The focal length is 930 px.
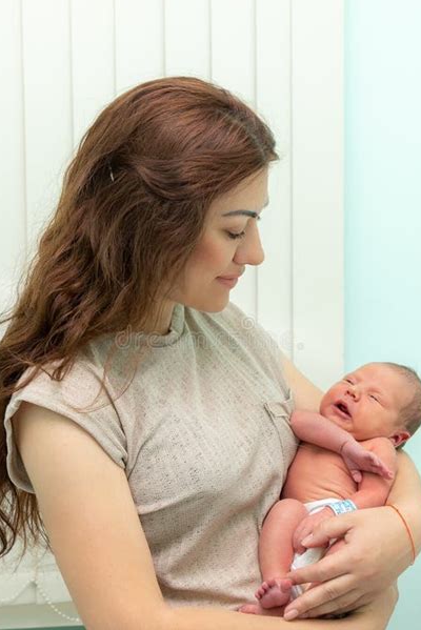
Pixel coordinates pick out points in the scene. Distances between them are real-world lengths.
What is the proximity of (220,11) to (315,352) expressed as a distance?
2.67ft

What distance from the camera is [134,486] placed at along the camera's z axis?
136 cm

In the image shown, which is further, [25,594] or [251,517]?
[25,594]

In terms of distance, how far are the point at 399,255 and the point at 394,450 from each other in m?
0.74

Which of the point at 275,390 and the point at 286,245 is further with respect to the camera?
the point at 286,245

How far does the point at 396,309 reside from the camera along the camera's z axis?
233 cm

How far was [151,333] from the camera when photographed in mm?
1496

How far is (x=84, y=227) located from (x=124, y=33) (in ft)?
2.80

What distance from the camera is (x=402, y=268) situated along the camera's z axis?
2.33 meters

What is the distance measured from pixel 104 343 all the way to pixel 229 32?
1.01 m

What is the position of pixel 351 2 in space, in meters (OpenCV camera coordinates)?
(0.34, -0.75, 2.26)

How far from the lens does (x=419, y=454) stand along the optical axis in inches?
93.4

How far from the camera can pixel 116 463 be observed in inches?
51.3

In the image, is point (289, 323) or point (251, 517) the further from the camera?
point (289, 323)

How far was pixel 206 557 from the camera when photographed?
4.69 feet

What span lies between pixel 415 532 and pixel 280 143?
1034mm

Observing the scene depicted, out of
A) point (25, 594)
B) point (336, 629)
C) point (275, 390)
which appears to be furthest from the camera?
point (25, 594)

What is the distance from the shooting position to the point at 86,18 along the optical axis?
208cm

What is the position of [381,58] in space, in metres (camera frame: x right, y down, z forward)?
(0.42, -0.62, 2.28)

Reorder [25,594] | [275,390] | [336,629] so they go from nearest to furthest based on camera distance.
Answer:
[336,629], [275,390], [25,594]

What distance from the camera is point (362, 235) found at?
7.56 ft

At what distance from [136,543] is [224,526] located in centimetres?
23

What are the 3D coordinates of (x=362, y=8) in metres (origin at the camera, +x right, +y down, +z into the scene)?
(0.37, -0.74, 2.26)
